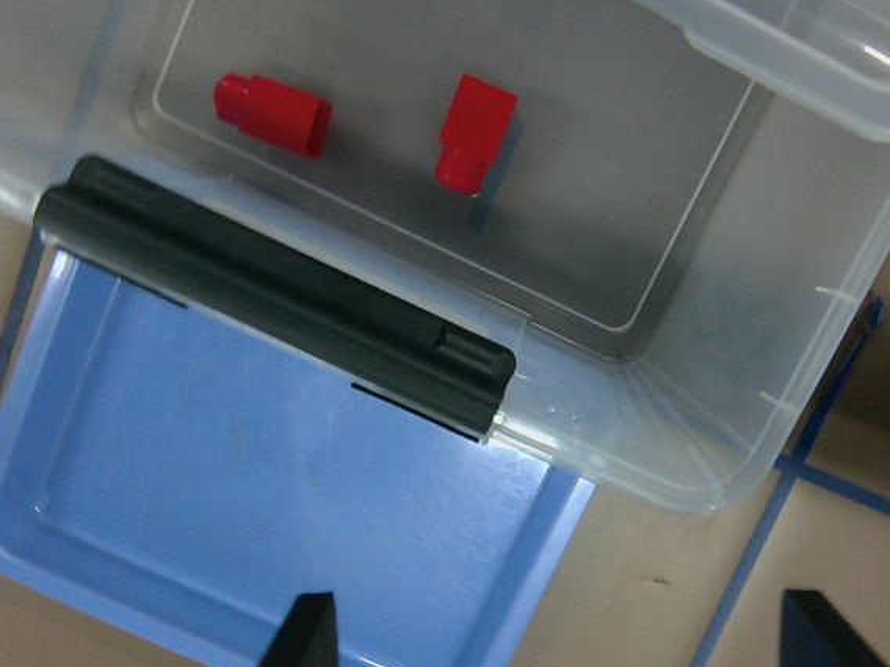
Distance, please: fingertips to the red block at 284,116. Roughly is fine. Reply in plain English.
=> The straight-line distance between the gripper tips and the red block at 284,116 is 31 centimetres.
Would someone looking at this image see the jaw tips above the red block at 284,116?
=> No.
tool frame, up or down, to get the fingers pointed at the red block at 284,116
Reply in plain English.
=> To aim directly at the red block at 284,116, the end effector must shift, in its own frame, up.
